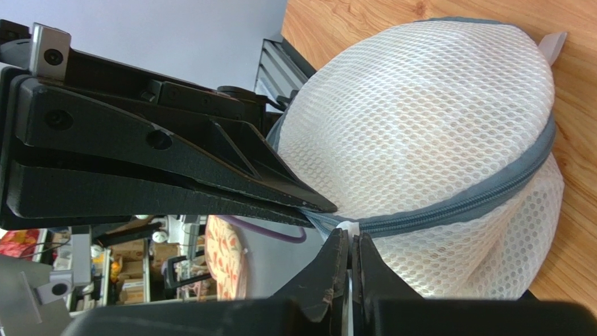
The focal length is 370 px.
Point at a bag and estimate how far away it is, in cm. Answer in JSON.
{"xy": [412, 132], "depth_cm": 16.7}
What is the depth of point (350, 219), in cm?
16.3
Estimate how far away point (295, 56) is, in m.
0.557
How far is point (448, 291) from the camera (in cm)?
16.1
